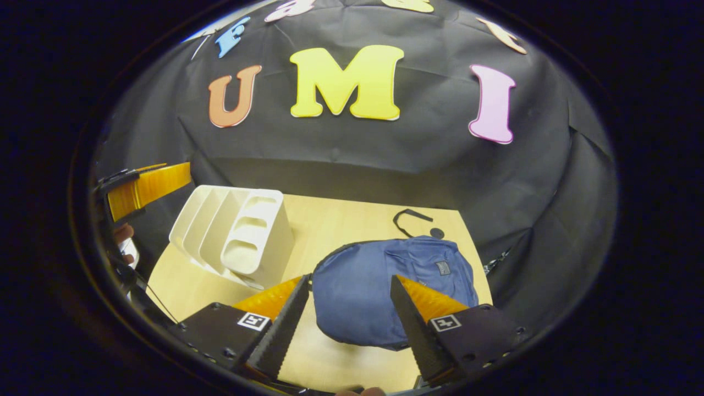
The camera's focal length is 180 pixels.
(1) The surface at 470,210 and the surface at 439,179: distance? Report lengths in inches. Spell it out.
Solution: Nine inches
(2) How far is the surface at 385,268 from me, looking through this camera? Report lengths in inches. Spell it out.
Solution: Sixteen inches
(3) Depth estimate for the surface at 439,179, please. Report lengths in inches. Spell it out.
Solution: Twenty-two inches
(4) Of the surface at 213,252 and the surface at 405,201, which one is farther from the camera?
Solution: The surface at 405,201
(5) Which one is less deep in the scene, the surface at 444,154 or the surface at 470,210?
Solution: The surface at 444,154
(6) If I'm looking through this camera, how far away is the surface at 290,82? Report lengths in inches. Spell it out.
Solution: Sixteen inches
